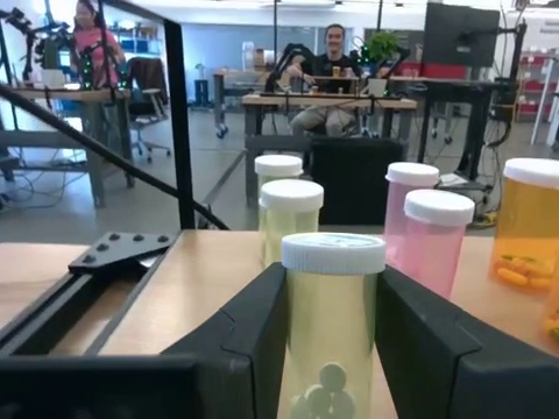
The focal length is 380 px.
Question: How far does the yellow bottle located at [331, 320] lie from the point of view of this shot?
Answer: around 95 mm

